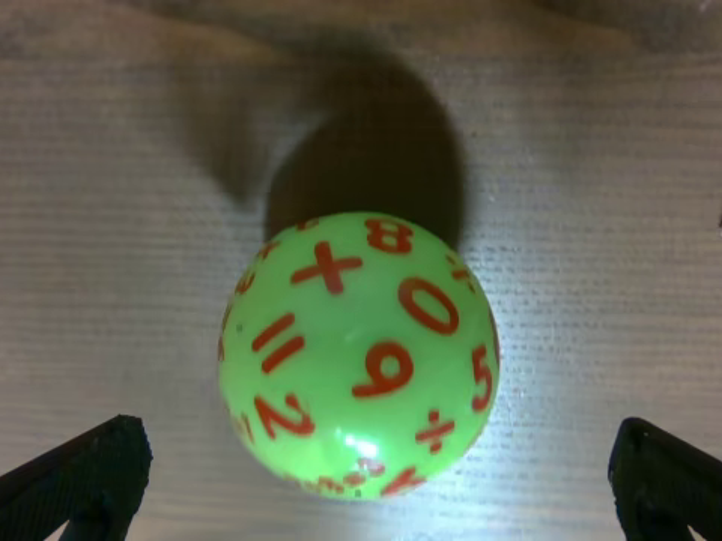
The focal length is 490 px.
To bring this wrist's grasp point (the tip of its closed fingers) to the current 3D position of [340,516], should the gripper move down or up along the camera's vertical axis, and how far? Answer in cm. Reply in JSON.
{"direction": "down", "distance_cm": 6.9}

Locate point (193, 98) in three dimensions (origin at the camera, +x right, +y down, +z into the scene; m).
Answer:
(-0.044, -0.045, 0.129)

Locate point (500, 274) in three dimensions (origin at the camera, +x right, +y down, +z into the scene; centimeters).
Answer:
(4.2, 0.1, 14.8)

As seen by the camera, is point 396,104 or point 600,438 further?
point 600,438

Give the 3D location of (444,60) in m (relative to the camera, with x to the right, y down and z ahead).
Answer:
(0.021, -0.052, 0.121)

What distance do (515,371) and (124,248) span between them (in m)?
0.13

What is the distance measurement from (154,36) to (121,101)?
0.02 metres

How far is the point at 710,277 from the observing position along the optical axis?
145 mm

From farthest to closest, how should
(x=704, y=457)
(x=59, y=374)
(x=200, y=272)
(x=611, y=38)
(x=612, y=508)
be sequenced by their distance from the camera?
(x=612, y=508) → (x=59, y=374) → (x=200, y=272) → (x=611, y=38) → (x=704, y=457)

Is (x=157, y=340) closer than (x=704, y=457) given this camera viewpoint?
No

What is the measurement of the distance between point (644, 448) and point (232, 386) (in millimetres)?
77

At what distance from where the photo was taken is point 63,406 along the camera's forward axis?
0.18 m

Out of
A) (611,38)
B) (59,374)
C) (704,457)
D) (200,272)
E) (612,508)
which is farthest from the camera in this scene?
(612,508)

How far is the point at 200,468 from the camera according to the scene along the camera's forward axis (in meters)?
0.19

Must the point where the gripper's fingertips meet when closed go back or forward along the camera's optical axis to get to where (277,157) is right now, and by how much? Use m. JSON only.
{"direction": "forward", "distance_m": 0.040}

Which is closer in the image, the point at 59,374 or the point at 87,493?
the point at 87,493

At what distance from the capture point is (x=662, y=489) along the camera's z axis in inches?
3.02

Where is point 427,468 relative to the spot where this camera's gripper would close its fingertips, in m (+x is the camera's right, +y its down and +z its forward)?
(0.012, 0.006, 0.002)

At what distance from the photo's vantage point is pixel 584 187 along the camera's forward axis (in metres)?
0.13

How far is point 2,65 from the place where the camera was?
0.13 metres

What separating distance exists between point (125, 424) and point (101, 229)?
0.08 m

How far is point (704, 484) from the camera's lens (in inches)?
2.65

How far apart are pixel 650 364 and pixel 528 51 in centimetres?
11.0

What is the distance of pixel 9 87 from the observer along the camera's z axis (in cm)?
12.9

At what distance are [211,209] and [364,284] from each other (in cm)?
6.9

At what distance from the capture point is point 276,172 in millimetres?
137

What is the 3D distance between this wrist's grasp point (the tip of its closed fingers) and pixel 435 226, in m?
0.07
